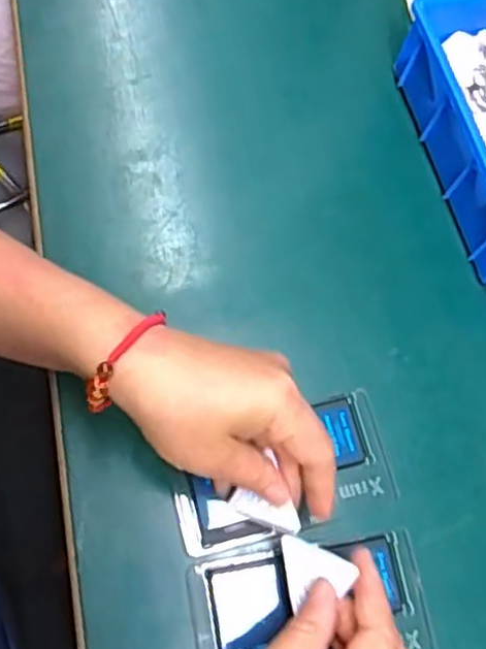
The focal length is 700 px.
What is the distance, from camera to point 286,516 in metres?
0.38

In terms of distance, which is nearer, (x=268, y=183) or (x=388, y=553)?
(x=388, y=553)

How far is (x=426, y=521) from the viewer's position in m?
0.41

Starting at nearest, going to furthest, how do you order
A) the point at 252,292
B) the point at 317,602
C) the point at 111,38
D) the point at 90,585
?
the point at 317,602
the point at 90,585
the point at 252,292
the point at 111,38

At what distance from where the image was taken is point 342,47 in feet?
1.69

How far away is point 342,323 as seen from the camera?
0.45 metres

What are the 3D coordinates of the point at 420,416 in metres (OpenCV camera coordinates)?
(0.109, 0.056, 0.432)

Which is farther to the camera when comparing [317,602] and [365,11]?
[365,11]

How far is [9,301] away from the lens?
35.2cm

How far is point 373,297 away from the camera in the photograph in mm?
457

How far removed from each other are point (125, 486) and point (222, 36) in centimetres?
32.5

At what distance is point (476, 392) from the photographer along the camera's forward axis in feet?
1.45

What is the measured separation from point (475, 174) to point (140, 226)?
0.712 ft

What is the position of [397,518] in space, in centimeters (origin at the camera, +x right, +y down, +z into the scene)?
(8.9, 11.1, 40.7)

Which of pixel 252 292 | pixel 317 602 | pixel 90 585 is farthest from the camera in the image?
pixel 252 292

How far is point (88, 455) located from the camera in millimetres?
407

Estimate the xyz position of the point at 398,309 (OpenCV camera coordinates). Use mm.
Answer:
(102, -11, 457)

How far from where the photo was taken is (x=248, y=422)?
1.077ft

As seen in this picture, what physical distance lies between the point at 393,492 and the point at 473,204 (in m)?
0.19

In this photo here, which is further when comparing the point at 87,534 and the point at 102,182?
the point at 102,182

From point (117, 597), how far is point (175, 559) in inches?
1.46

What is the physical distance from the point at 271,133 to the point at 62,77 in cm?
15.5

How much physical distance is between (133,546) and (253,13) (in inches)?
14.93
